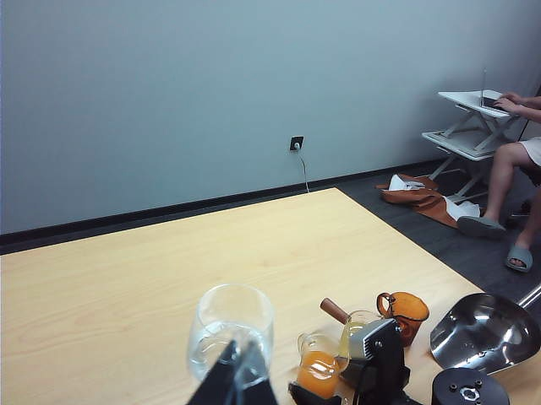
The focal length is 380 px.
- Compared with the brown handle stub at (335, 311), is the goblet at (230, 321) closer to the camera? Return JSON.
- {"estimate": true}
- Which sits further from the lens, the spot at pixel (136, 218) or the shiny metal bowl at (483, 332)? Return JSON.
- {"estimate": "spot at pixel (136, 218)"}
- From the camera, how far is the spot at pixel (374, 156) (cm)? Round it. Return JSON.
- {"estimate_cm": 301}
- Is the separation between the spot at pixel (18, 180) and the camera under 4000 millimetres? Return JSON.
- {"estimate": true}
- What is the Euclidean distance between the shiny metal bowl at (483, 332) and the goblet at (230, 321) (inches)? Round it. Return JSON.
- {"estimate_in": 18}
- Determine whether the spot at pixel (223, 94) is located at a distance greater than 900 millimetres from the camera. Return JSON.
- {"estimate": true}
